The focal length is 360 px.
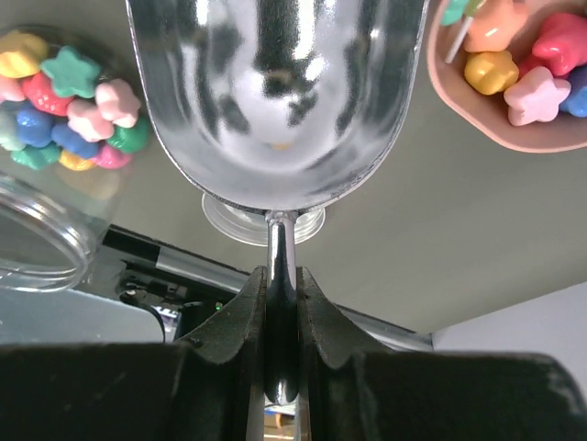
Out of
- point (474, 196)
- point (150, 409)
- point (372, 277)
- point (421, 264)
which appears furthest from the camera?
point (372, 277)

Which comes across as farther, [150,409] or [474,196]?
[474,196]

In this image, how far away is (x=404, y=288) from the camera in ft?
1.18

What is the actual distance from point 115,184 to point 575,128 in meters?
0.26

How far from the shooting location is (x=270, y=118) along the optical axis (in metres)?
0.10

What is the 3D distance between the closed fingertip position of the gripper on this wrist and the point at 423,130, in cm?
11.9

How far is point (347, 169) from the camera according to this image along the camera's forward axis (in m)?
0.11

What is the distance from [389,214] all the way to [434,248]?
0.06 meters

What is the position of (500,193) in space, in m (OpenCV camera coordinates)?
(0.139, -0.020, 0.239)

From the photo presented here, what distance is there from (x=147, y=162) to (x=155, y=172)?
1.0 cm

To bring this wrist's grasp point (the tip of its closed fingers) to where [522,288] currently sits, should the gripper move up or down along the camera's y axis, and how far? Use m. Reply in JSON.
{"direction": "down", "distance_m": 0.041}

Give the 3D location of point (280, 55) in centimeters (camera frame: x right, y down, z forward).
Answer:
(-0.3, -4.4, 9.4)

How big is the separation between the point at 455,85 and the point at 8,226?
212 millimetres

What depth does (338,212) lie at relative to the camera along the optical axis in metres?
0.27

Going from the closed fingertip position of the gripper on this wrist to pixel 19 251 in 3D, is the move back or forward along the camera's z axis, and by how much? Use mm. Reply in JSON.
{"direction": "forward", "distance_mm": 26}

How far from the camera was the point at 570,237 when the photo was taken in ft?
0.89

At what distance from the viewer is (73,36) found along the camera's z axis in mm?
173

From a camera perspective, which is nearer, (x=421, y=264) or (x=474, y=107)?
(x=474, y=107)

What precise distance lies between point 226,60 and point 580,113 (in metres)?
0.15

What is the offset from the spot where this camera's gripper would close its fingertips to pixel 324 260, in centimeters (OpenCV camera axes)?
(3.1, 1.3, 17.6)

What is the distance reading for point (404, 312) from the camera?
405mm

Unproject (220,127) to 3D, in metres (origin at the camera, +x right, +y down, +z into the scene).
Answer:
(-0.021, -0.028, 0.103)

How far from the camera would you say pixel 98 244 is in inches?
6.62

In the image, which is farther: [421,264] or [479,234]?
[421,264]

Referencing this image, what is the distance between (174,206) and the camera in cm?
27.7

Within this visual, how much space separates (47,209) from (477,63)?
18.4cm

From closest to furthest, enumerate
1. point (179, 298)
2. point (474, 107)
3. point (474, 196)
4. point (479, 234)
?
point (474, 107) < point (474, 196) < point (479, 234) < point (179, 298)
